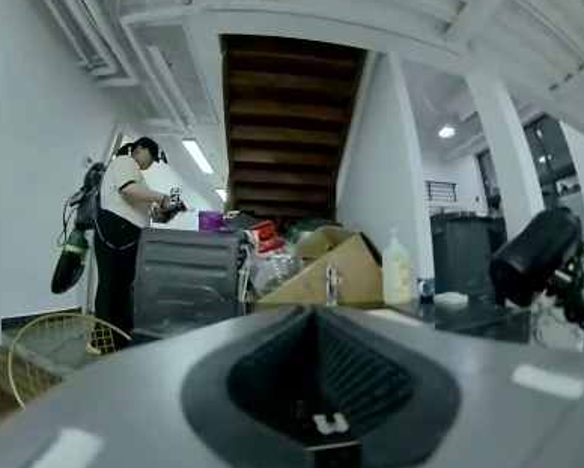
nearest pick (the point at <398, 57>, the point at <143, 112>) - the point at <398, 57>
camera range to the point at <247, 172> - 2.52 m
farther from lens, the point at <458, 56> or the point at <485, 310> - the point at <458, 56>
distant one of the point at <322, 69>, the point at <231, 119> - the point at <231, 119>
